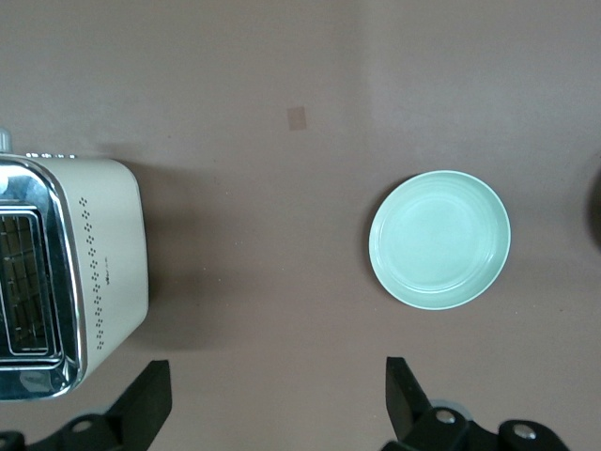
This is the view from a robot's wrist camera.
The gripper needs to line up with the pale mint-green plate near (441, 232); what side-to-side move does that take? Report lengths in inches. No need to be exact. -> right by 8 in
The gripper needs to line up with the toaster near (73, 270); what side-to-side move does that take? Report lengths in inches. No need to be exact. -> left by 8 in
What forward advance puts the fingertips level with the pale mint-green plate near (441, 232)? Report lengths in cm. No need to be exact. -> around 36 cm
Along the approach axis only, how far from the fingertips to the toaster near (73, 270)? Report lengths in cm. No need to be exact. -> around 19 cm
